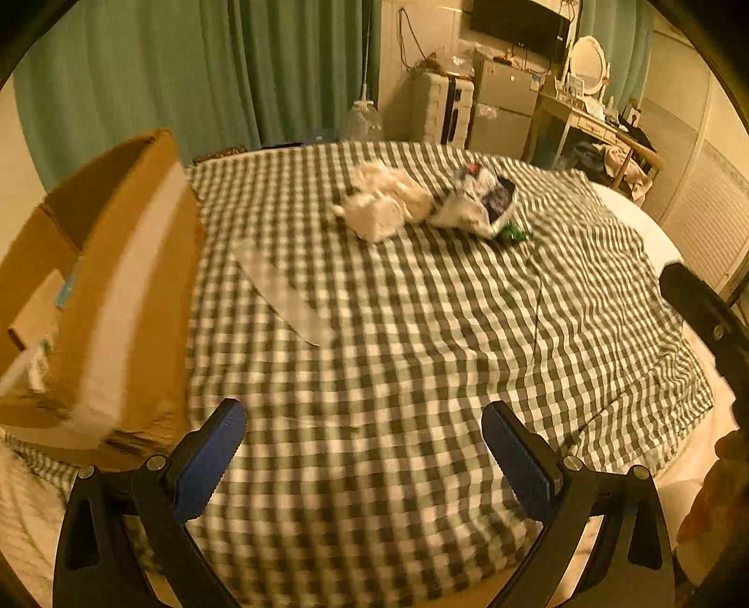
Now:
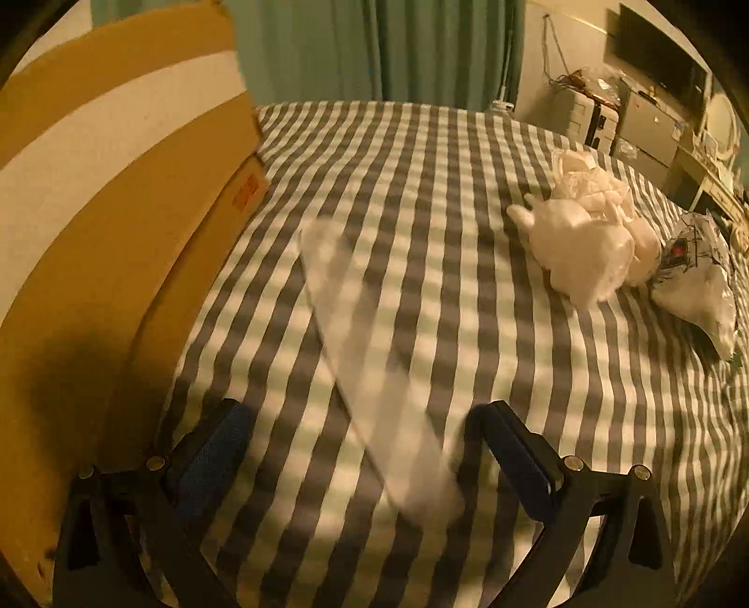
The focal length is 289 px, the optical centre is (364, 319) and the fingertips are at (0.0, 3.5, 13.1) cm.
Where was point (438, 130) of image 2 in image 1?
[296, 166]
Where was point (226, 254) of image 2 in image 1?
[198, 268]
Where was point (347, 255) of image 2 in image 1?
[258, 253]
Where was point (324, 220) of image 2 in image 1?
[242, 240]
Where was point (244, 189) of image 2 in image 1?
[199, 234]
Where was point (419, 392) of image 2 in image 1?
[302, 295]
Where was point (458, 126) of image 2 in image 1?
[308, 159]
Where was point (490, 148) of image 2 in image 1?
[328, 170]
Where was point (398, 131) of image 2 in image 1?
[271, 174]
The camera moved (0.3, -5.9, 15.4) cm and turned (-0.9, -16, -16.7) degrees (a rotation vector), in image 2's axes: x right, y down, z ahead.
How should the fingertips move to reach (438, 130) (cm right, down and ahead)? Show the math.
In image 1: (296, 166)
Lens distortion: too large to triangulate
Depth by eye ≈ 22.3 cm
Right of the camera ≈ 7.1 cm
Down from the camera ≈ -17.9 cm
From the fingertips = (right, down, depth) − fingertips = (7.1, -17.9, 22.3) − (0.0, 3.5, 13.1) = (7.1, -21.4, 9.2) cm
Is that point where the fingertips would close? no
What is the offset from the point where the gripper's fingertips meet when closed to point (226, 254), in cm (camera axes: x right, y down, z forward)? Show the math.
In image 1: (198, 268)
Lens distortion: too large to triangulate
Depth by eye ≈ 14.2 cm
Right of the camera ≈ -7.5 cm
Down from the camera ≈ -3.5 cm
From the fingertips = (right, down, depth) − fingertips = (-7.5, -3.5, 14.2) − (0.0, 3.5, 13.1) = (-7.5, -7.0, 1.1) cm
Is that point where the fingertips would close? no
